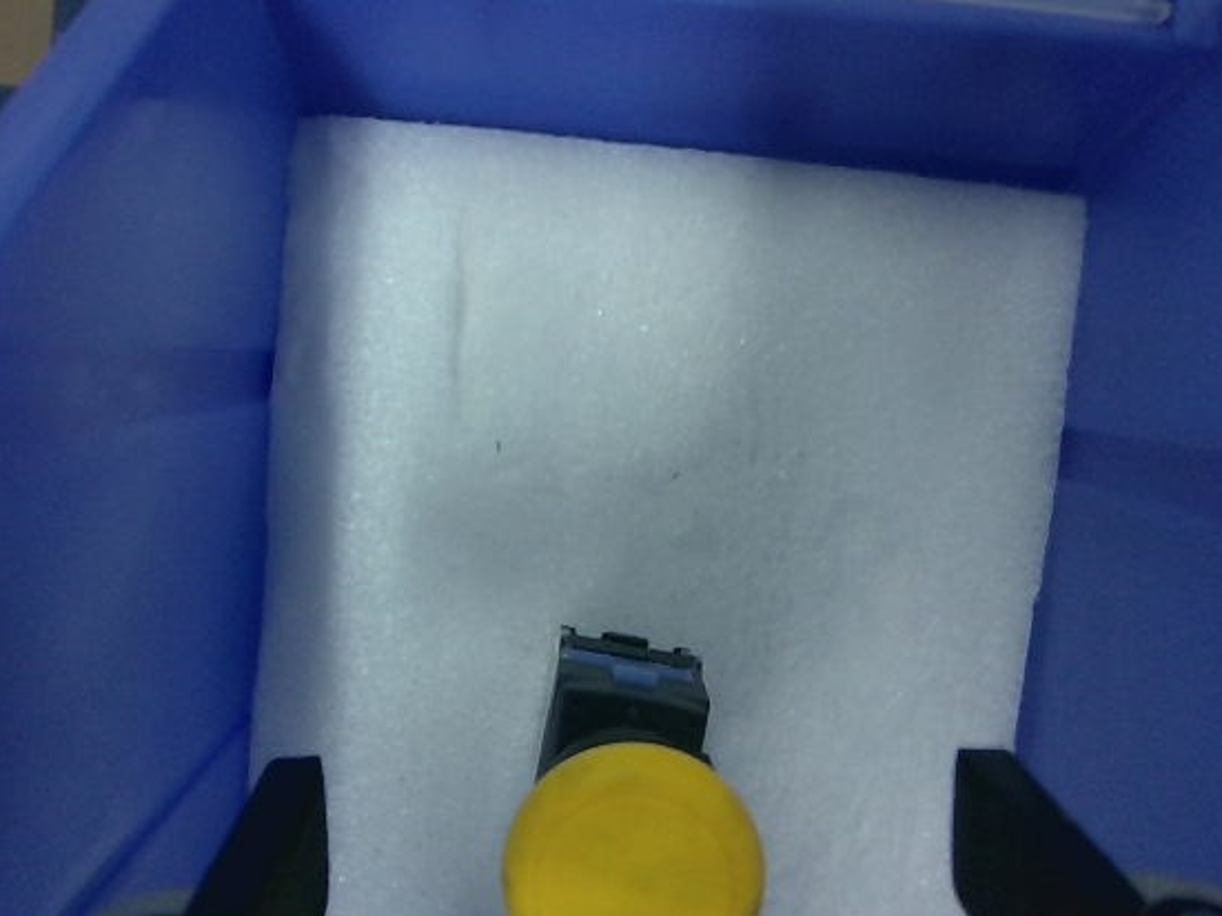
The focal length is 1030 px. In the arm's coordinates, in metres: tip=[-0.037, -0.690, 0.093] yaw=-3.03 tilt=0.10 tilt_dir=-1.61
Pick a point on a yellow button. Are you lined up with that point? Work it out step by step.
Yellow button: pixel (630, 846)
Where the gripper would land: (631, 780)
Offset right in the picture ≈ -0.001 m
Offset up in the picture ≈ -0.005 m
Picture right, in the arm's axes = (cos(yaw), sin(yaw)) = (cos(-3.03), sin(-3.03)) = (-0.994, -0.111)
Picture up, in the arm's axes = (-sin(yaw), cos(yaw)) = (0.111, -0.994)
Move = offset right · picture right + offset up · picture up = -0.001 · (-0.994, -0.111) + (-0.005) · (0.111, -0.994) = (0.000, 0.005) m
Goal = tip + move = (-0.037, -0.690) + (0.000, 0.005) = (-0.037, -0.685) m
Length of the move = √(0.000² + 0.005²) = 0.005 m
Lined up (within 0.02 m)? 0.005 < 0.02, so yes
